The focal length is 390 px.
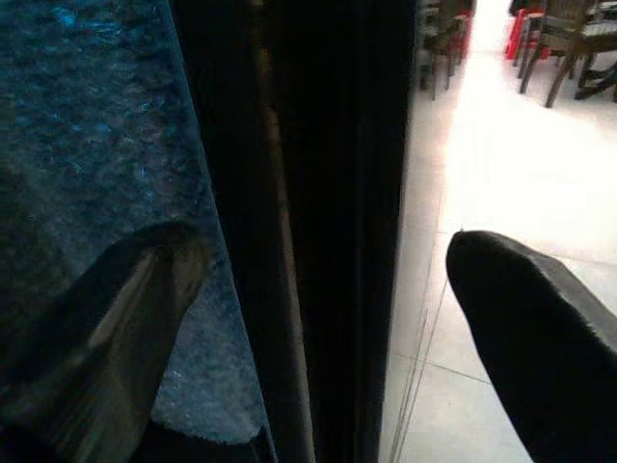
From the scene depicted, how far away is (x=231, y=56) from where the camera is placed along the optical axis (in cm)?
8.6

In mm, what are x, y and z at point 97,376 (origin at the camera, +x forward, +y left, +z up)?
(56, 30, -22)

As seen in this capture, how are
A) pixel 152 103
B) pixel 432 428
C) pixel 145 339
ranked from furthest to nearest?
pixel 432 428 > pixel 152 103 > pixel 145 339

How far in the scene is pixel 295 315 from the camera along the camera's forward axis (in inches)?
5.35

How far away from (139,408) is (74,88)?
0.251 ft

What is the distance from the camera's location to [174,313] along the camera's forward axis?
0.082 metres

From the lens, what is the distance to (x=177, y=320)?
8.5 cm

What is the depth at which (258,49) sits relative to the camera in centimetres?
8.7

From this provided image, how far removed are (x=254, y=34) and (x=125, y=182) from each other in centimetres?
5.2

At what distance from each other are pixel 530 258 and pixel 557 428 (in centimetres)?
3.0

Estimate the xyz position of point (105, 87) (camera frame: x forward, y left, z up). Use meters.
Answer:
(0.093, 0.049, 0.033)

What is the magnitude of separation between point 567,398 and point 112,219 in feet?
0.378

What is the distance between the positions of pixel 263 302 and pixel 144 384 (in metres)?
0.059

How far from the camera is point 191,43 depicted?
8.3cm

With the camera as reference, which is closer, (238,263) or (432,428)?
(238,263)

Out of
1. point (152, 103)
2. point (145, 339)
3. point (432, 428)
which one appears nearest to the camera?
point (145, 339)

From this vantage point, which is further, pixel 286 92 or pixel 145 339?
pixel 286 92

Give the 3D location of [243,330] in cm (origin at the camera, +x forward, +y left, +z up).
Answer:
(15.5, 2.6, -4.1)

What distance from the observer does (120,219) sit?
0.368ft

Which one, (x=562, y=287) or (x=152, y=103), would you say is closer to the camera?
(x=562, y=287)

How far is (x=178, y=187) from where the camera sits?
107mm

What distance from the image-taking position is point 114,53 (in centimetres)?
8.8

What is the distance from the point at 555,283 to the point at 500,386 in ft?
0.083
